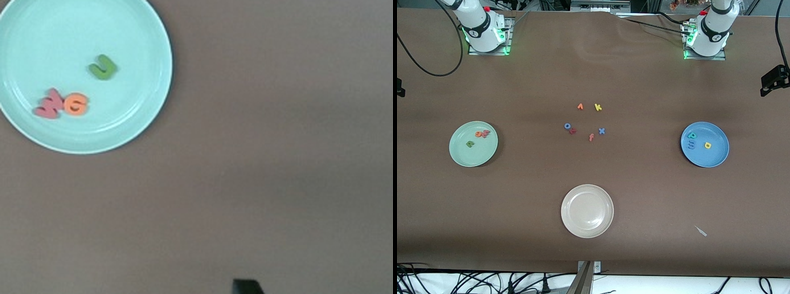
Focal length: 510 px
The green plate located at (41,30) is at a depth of 53cm.
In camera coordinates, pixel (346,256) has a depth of 67cm.
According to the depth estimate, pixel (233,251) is 65cm from the camera.
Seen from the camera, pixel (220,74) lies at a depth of 58cm.
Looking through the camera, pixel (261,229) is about 65cm away.
